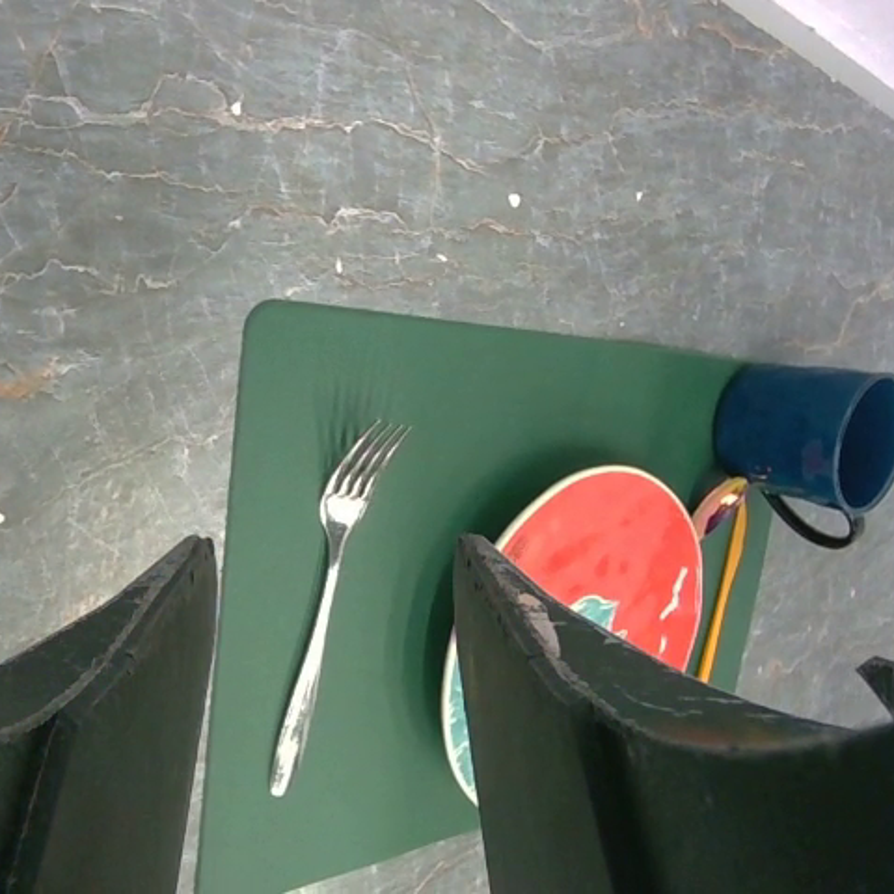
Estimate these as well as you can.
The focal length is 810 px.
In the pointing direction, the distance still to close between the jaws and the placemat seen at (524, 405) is 21.9 cm.
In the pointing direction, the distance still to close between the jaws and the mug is 24.0 cm.
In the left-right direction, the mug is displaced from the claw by 28.6 cm right.
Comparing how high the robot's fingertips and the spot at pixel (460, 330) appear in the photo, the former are lower.
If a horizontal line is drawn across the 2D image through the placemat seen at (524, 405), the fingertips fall below it.
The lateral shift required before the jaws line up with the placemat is 10.3 cm right.
